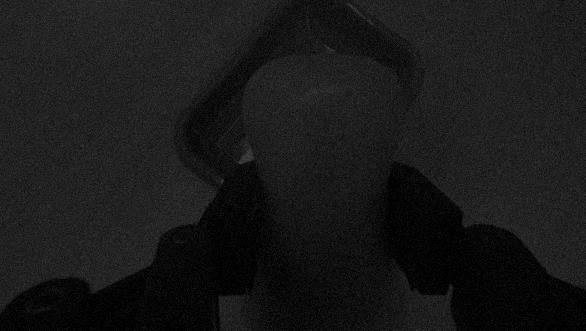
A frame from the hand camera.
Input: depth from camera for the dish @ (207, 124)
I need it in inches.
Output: 6.6 in.
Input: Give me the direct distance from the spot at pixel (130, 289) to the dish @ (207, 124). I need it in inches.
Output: 4.6 in.
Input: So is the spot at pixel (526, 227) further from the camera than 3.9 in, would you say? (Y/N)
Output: Y.
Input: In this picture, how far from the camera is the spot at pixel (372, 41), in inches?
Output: 7.0 in.
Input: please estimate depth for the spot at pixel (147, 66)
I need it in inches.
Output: 7.5 in.
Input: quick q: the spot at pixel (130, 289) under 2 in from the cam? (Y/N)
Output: N.
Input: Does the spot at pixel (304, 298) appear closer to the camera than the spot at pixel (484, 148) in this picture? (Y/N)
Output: Y.
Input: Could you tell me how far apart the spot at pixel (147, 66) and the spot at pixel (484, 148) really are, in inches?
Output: 9.0 in.
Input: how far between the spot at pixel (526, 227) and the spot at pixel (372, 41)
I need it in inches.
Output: 6.1 in.
